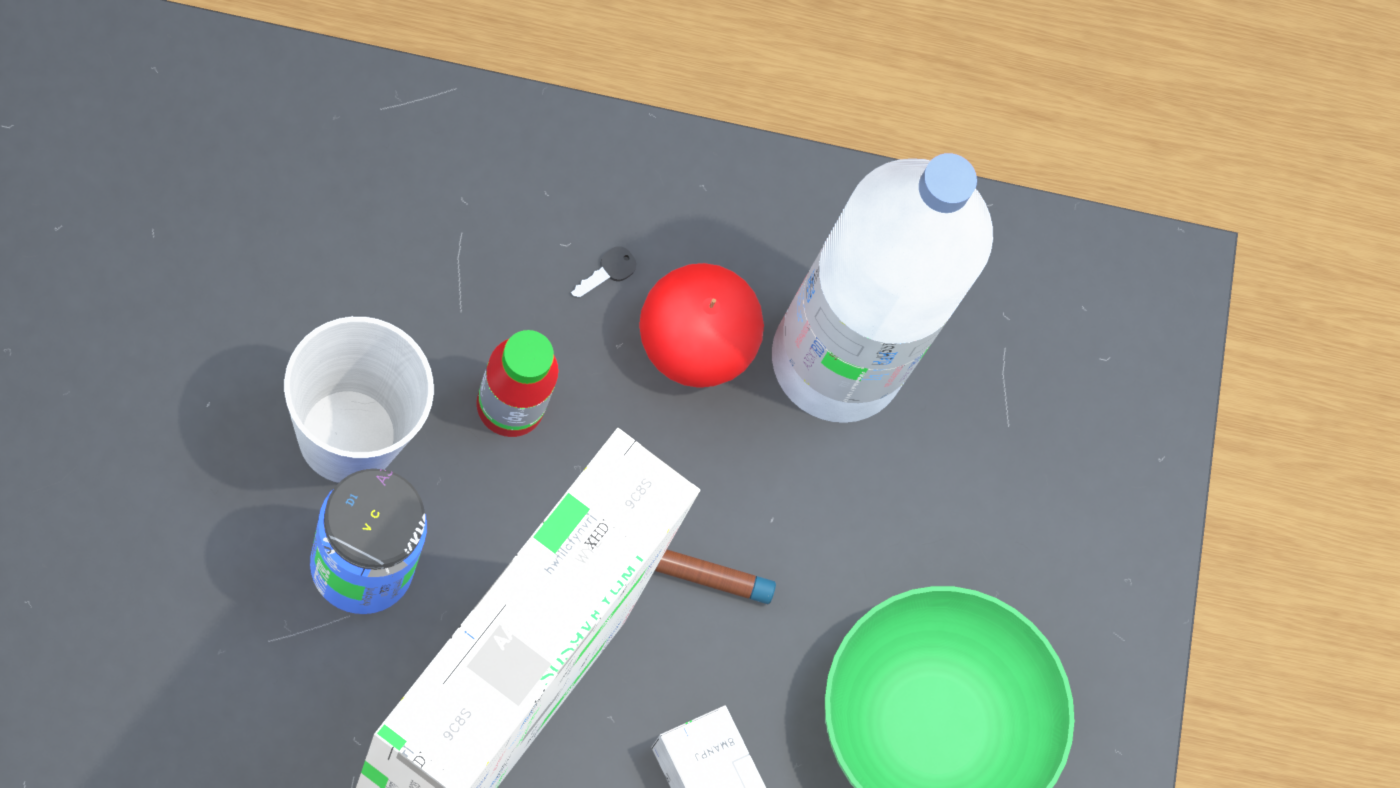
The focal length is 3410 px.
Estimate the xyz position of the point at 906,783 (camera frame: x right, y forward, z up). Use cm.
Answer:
(12.8, 211.5, -24.2)

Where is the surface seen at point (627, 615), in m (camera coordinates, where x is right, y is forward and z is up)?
(-0.044, 2.091, -0.136)

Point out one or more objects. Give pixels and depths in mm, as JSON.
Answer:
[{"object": "jar", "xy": [368, 541], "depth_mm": 1996}, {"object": "bowl", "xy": [948, 696], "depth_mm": 2138}]

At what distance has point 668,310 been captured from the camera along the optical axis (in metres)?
2.12

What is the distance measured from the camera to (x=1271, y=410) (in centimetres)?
307.1

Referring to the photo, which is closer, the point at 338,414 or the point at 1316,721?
the point at 338,414

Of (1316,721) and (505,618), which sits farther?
(1316,721)

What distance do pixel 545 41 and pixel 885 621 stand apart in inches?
42.58

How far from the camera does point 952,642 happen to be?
214.2cm

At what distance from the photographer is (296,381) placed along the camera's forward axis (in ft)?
6.76

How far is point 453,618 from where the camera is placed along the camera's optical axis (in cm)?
210.5

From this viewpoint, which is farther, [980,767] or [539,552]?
[980,767]

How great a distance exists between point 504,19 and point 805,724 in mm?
1118

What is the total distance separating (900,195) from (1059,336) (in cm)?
32.4

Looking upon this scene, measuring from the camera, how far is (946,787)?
2.12 metres

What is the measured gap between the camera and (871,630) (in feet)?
6.95

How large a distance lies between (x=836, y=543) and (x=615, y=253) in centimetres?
23.5

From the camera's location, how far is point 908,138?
3.10 metres
